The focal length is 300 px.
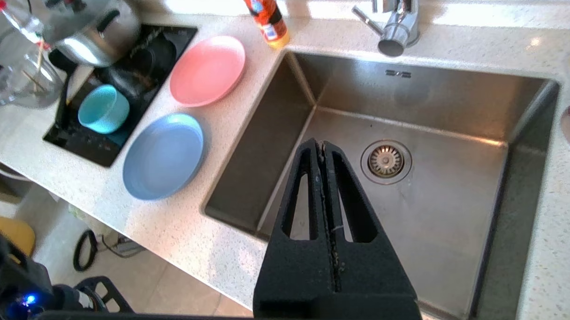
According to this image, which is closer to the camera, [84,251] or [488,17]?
[488,17]

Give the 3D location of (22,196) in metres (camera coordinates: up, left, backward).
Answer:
(-0.265, 1.892, -2.192)

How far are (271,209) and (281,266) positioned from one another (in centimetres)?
67.1

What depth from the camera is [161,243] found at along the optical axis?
562 millimetres

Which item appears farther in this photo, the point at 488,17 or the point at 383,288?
the point at 488,17

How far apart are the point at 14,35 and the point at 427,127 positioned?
1425 millimetres

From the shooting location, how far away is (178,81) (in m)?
0.733

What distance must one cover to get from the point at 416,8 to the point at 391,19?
0.149 feet

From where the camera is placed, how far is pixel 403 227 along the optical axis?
2.038ft

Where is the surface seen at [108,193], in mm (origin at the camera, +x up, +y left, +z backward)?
(-74, 386, -664)

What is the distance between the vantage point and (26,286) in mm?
423

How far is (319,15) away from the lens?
657mm

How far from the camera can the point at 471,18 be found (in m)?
0.514

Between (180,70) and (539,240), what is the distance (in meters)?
0.760

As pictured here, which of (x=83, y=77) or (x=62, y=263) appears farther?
(x=62, y=263)

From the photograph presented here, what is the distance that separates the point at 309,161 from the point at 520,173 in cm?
56.2

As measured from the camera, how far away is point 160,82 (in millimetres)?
774

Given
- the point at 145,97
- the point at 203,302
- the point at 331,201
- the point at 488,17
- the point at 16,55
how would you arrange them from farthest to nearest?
1. the point at 203,302
2. the point at 16,55
3. the point at 145,97
4. the point at 488,17
5. the point at 331,201

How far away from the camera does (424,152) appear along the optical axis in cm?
67.0

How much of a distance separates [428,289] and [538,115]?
0.363 m

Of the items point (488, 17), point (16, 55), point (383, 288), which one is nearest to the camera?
point (383, 288)

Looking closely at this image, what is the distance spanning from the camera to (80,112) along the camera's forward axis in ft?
2.388

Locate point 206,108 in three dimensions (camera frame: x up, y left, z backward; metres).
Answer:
(0.114, 0.176, -0.674)
